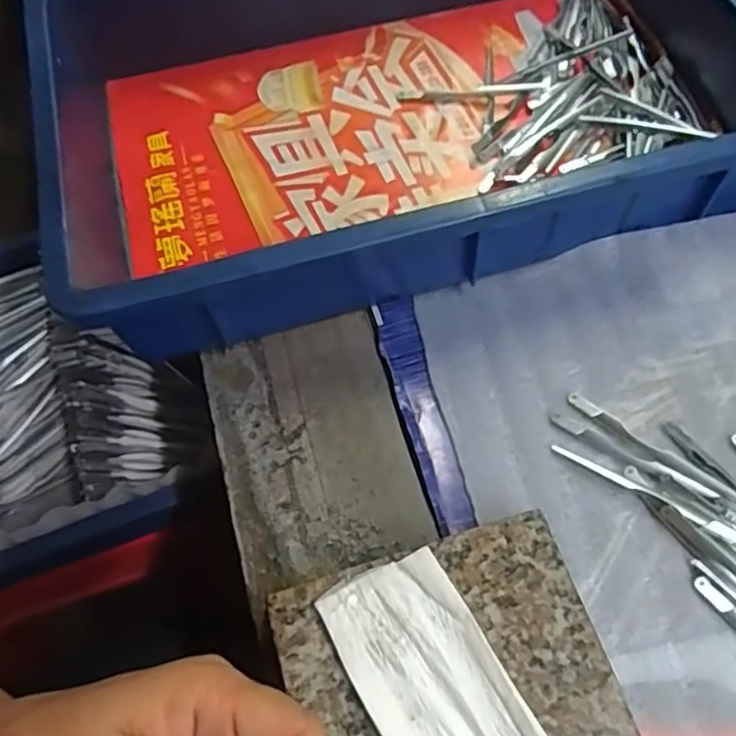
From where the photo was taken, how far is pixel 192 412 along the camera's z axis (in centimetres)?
50.9

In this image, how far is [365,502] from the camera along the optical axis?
1.081 ft

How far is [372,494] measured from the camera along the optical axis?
1.085 ft

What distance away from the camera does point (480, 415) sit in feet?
1.137

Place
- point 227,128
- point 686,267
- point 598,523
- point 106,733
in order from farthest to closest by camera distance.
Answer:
1. point 227,128
2. point 686,267
3. point 598,523
4. point 106,733

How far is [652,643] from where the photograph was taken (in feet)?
0.917

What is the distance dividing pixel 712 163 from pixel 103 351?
1.512 ft

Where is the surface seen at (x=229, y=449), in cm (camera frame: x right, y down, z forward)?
(-7.5, 4.7, 35.3)

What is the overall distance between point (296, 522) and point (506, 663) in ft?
0.420

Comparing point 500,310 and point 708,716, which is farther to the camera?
point 500,310

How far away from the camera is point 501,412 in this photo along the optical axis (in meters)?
0.347

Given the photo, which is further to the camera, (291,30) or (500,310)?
(291,30)

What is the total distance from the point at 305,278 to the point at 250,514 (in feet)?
0.413

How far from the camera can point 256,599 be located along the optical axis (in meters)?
0.310

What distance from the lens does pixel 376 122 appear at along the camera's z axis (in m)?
0.471

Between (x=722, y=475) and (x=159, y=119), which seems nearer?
(x=722, y=475)

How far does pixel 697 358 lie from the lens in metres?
0.358

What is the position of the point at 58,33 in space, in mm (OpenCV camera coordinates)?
(-205, -221, 464)

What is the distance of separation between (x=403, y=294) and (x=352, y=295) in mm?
36

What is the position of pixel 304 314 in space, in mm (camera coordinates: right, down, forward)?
(-35, -29, 374)

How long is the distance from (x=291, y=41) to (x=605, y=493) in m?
0.412

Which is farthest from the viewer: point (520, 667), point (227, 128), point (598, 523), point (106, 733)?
point (227, 128)

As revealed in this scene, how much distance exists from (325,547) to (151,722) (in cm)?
13.2
